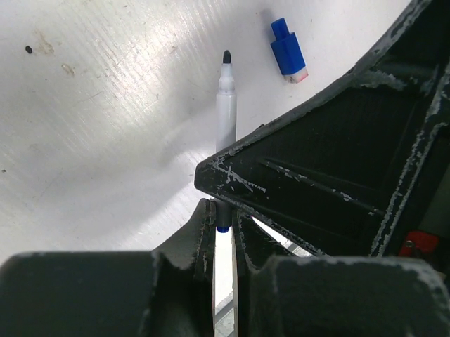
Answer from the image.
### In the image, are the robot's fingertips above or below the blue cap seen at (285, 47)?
Below

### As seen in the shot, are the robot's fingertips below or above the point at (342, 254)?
Above

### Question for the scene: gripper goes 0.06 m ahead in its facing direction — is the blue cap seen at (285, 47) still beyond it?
Yes

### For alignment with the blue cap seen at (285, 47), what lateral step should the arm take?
Right by 3.6 cm

